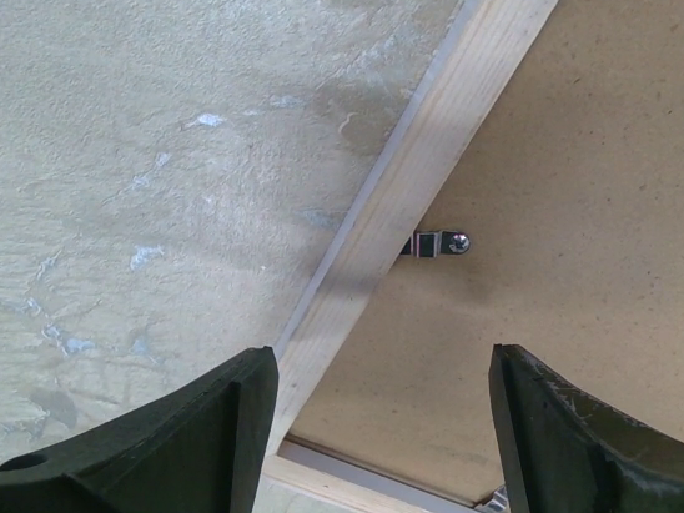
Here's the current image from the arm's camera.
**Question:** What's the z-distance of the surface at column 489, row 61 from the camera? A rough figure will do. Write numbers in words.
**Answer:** fourteen centimetres

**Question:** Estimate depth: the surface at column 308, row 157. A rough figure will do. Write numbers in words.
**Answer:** sixteen centimetres

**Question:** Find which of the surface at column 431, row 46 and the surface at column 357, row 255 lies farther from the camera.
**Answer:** the surface at column 357, row 255

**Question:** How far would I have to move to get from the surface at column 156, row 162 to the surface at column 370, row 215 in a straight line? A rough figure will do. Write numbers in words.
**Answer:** six centimetres

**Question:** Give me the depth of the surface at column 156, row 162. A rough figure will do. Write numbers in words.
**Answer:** sixteen centimetres

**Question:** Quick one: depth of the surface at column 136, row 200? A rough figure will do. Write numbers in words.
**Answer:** seventeen centimetres

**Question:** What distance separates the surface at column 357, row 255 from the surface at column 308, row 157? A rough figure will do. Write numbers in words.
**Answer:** three centimetres

